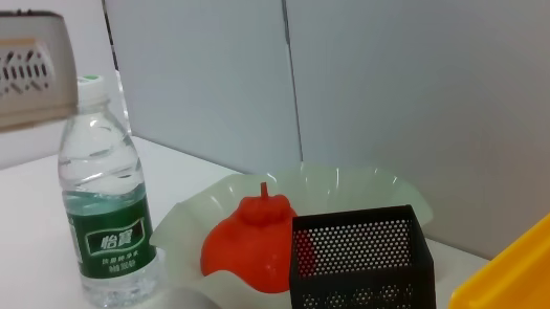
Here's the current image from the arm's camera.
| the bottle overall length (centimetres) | 18 |
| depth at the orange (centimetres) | 47 |
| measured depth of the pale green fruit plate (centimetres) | 52 |
